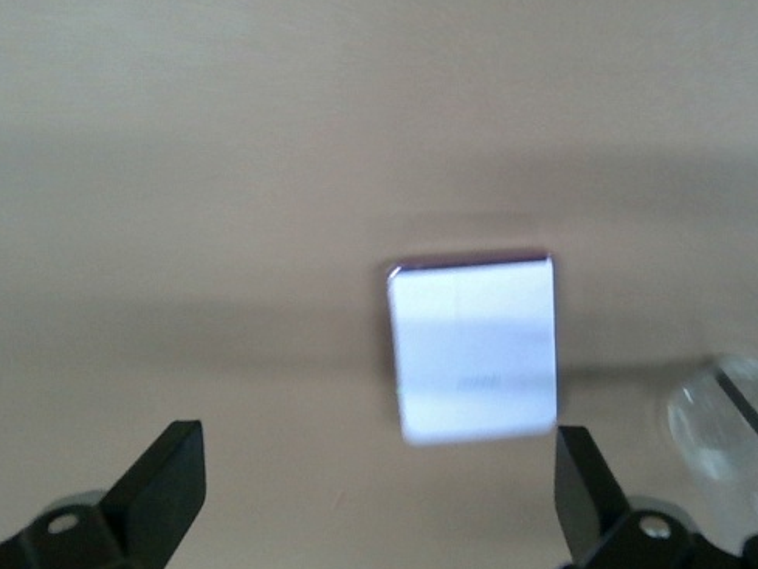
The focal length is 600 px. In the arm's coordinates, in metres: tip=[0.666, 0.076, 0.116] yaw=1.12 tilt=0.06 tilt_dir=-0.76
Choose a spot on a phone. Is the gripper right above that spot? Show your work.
Phone: at (475, 315)
Going straight down, the gripper lands at: (404, 306)
Offset right in the image ≈ 0.033 m
Offset up in the image ≈ -0.005 m
Image right, in the arm's axes = (cos(yaw), sin(yaw)) = (cos(1.12), sin(1.12)) = (0.436, 0.900)
Image up, in the arm's axes = (-sin(yaw), cos(yaw)) = (-0.900, 0.436)
Move = offset right * image right + offset up * image up = 0.033 * (0.436, 0.900) + (-0.005) * (-0.900, 0.436) = (0.019, 0.028) m
Goal = tip + move = (0.666, 0.076) + (0.019, 0.028) = (0.685, 0.104) m
Length of the move = sqrt(0.019^2 + 0.028^2) = 0.034 m
Lined up (within 0.02 m)? 0.034 >= 0.02, so no
